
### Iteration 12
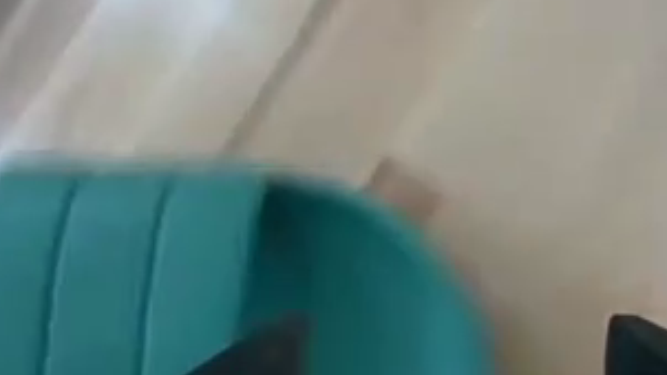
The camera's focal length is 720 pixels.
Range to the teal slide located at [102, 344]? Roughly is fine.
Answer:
Depth: 17 cm.

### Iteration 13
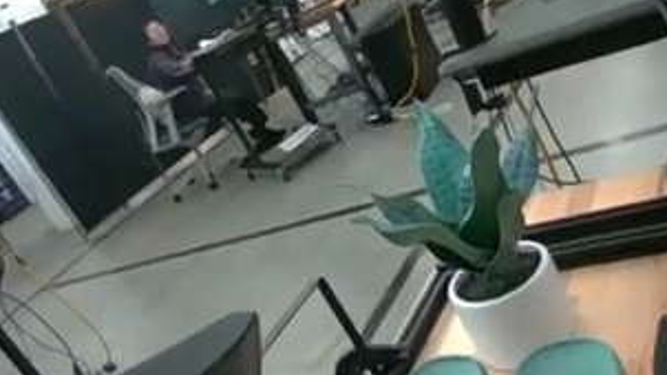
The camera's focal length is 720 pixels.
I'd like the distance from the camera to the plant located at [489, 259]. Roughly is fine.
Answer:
About 59 cm from the camera.

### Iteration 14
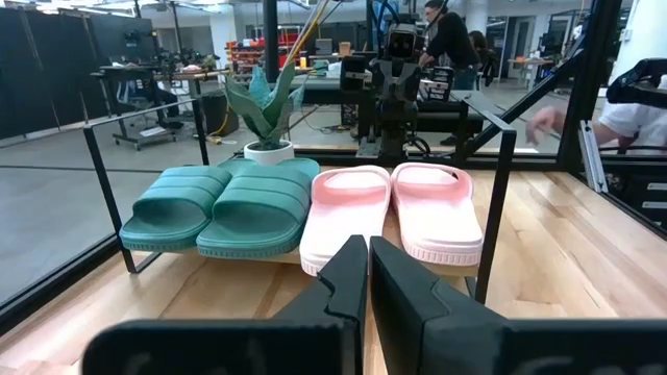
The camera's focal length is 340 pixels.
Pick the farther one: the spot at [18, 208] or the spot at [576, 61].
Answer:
It would be the spot at [18, 208].
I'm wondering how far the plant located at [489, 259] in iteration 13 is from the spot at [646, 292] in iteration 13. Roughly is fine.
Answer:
Approximately 15 cm.
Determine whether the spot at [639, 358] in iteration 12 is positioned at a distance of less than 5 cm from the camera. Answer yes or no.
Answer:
no
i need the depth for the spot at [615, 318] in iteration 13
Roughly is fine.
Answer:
The camera is 60 cm from the spot at [615, 318] in iteration 13.
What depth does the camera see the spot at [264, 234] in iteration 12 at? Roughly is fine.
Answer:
Around 19 cm.
